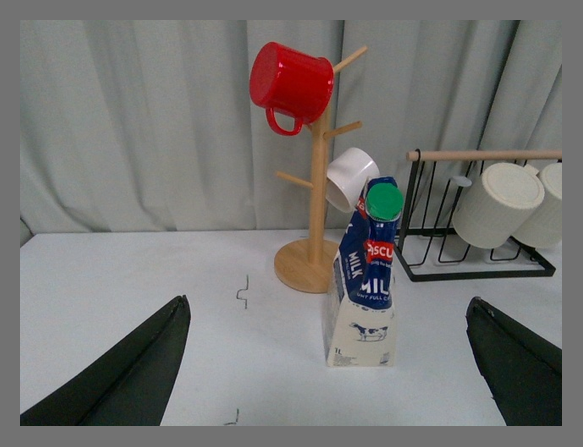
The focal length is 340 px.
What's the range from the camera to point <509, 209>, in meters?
roughly 0.405 m
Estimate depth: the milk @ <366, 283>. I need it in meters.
roughly 0.295 m
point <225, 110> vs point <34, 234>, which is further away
point <34, 234>
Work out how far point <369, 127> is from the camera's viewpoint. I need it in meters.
roughly 0.498 m
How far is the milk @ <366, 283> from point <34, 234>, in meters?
roughly 0.635 m
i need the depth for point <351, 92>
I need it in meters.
roughly 0.465 m
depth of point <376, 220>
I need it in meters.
roughly 0.279 m
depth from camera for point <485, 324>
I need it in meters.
roughly 0.091 m
